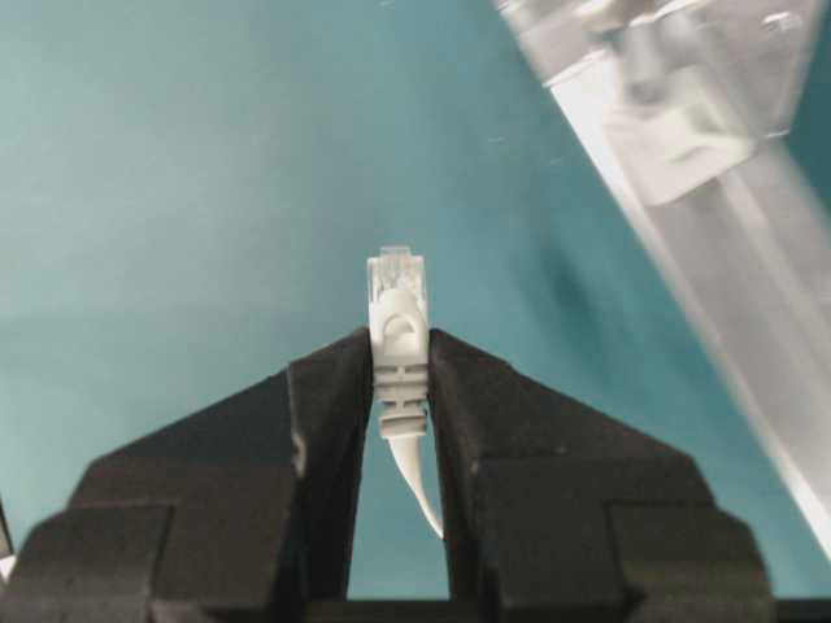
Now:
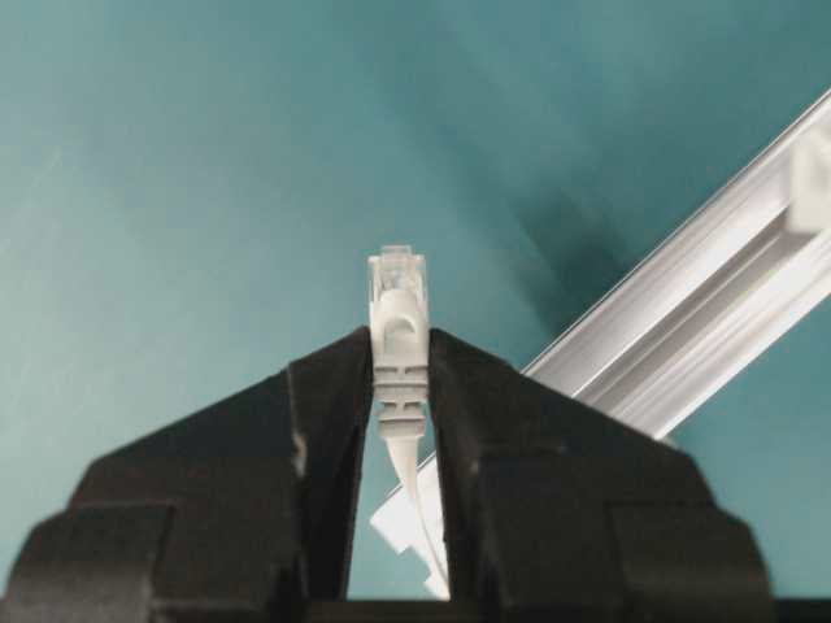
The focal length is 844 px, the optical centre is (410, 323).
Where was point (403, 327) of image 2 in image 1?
moved
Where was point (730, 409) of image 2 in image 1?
out of view
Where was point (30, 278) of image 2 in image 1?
out of view
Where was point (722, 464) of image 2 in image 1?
out of view
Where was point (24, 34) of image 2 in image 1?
out of view
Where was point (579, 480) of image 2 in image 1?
on the gripper
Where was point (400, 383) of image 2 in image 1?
moved
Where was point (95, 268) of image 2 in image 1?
out of view
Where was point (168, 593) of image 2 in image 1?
on the gripper
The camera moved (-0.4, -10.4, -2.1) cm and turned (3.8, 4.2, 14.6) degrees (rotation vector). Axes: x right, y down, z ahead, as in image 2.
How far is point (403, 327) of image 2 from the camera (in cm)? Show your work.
Match in image 1: it moved, so can't triangulate
Estimated depth ≈ 15.1 cm
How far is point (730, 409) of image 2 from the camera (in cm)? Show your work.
Match in image 1: out of view, so can't triangulate
Estimated depth ≈ 20.9 cm
